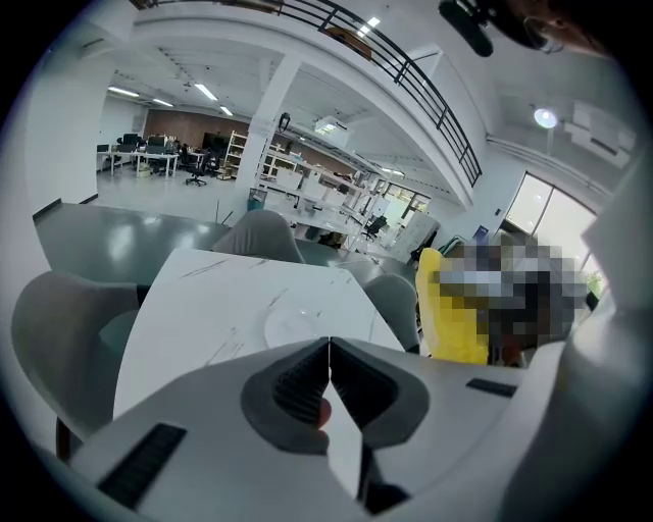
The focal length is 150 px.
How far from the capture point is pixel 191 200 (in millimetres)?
2563

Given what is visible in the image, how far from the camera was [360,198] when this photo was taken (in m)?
2.856

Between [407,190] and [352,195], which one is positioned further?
[407,190]

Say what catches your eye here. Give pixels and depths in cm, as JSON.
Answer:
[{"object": "plate", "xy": [296, 324], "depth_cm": 37.1}]

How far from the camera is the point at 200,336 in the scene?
0.240 meters

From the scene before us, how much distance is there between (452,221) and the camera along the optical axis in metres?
3.837

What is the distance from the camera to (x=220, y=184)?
13.757 ft

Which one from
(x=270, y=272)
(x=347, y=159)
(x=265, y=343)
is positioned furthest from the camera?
(x=347, y=159)

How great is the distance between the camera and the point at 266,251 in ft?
2.779

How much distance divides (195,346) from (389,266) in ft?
12.593

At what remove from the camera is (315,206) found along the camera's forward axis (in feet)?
7.891

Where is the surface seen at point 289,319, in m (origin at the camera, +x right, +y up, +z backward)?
(-0.096, -0.150, -0.375)

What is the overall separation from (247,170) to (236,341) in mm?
1990

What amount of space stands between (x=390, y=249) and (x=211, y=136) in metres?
7.771

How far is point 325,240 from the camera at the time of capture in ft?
9.617

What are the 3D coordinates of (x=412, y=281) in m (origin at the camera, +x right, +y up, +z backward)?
(2.084, -0.498, -3.444)

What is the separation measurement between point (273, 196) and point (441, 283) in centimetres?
277.8

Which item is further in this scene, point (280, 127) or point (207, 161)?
point (207, 161)
